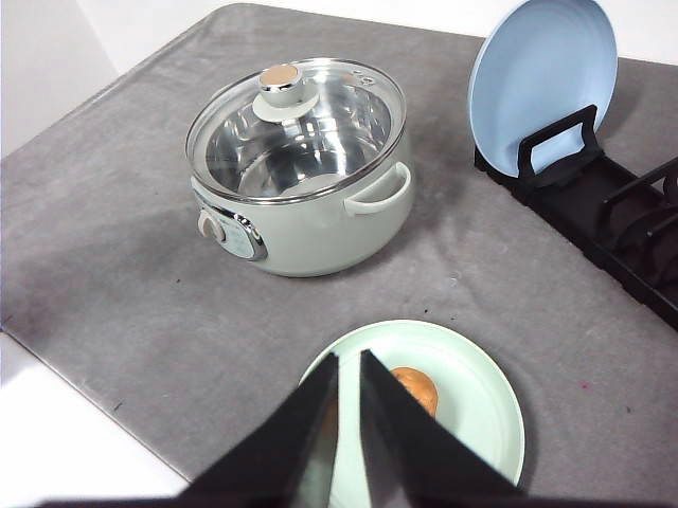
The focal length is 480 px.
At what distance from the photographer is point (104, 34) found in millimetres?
1472

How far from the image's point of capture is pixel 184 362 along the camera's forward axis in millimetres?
508

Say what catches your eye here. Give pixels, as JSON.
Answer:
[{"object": "potato", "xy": [415, 391]}]

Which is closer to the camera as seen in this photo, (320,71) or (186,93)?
(320,71)

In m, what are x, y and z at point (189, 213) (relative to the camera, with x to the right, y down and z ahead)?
(-0.217, -0.053, 0.653)

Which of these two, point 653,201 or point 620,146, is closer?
point 653,201

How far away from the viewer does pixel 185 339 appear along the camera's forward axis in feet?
1.726

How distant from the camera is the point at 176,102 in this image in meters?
0.840

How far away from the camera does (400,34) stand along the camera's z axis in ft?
2.839

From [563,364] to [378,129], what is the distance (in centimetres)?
30.8

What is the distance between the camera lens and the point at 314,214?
0.454 m

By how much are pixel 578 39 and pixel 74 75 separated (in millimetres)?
1472

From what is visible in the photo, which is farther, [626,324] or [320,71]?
[320,71]

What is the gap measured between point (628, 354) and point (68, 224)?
704mm

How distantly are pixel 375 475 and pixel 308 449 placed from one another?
0.89 inches

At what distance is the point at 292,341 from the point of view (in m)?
0.503

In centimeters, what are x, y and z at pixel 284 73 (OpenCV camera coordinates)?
(-6.3, -17.7, 47.5)

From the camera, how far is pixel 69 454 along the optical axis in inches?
18.27
